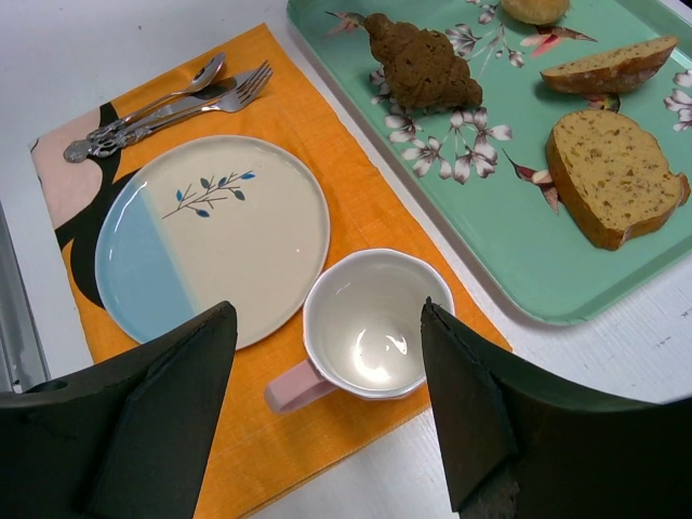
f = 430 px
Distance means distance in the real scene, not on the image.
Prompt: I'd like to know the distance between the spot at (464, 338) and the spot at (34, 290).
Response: 0.417 m.

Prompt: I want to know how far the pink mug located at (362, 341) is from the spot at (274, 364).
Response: 0.072 m.

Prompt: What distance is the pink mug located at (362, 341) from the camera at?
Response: 0.323 m.

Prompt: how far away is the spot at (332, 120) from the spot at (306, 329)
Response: 0.247 m.

